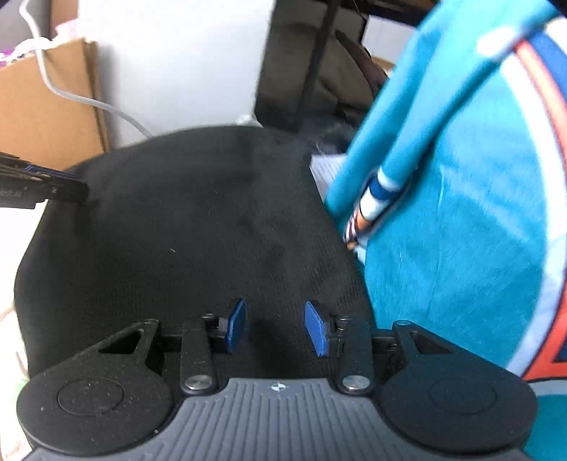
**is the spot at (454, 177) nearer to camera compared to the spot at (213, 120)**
Yes.

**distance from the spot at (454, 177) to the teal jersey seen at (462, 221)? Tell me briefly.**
It's about 18 millimeters.

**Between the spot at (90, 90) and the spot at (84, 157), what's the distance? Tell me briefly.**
Around 105 millimeters, point to point.

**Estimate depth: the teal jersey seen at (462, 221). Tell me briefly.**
Its depth is about 89 millimeters.

